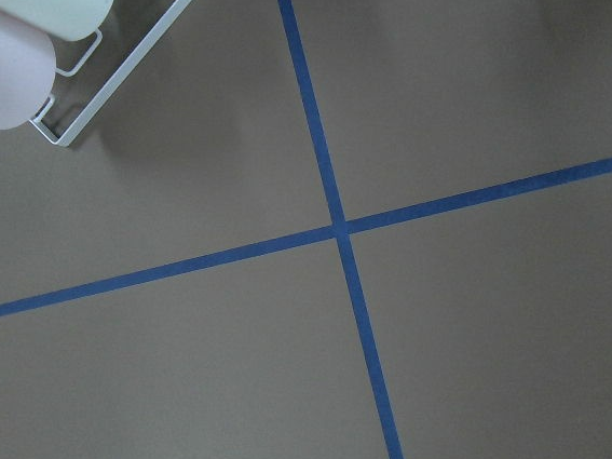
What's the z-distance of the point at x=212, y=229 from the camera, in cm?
39 centimetres

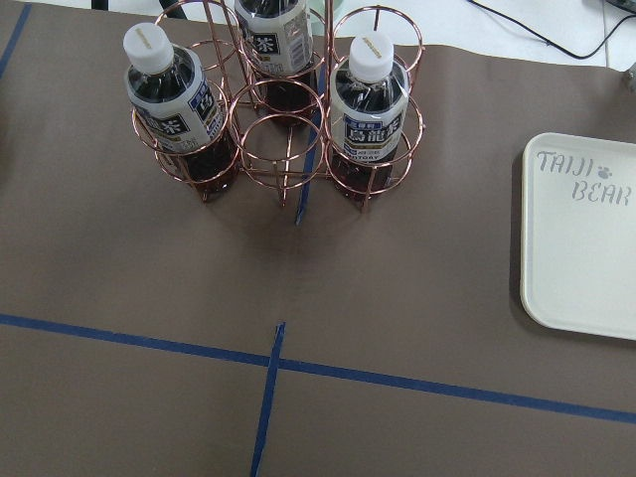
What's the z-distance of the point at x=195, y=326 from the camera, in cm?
47 centimetres

